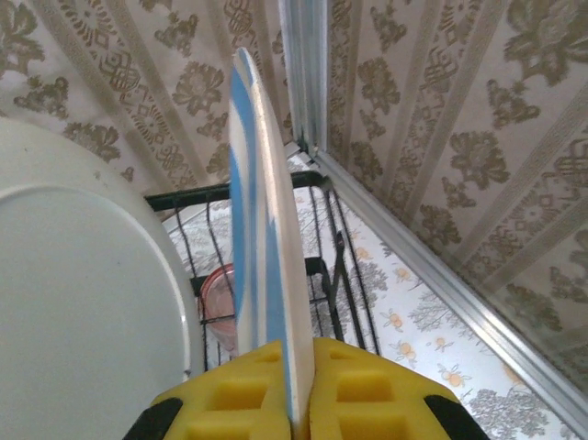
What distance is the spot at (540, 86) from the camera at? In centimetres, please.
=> 26.2
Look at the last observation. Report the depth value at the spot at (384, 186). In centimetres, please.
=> 53.3
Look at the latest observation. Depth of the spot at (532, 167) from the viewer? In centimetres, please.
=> 30.6
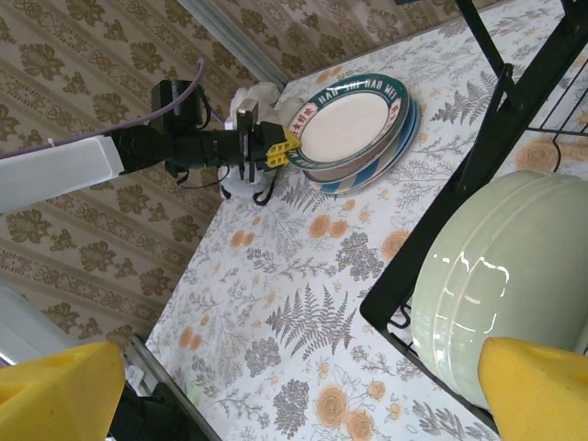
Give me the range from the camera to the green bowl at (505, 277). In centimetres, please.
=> 17.3
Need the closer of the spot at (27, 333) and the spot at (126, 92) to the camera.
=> spot at (27, 333)
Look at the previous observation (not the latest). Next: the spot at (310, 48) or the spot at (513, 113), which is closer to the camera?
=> spot at (513, 113)
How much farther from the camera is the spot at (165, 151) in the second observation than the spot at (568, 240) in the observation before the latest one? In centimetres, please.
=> 17.4
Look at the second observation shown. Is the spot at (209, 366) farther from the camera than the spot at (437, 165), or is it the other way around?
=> spot at (209, 366)
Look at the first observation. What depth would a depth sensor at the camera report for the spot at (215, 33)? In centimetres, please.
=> 39.2
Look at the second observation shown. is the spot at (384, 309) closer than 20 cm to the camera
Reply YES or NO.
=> NO
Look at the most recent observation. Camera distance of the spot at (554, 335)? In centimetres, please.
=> 16.9
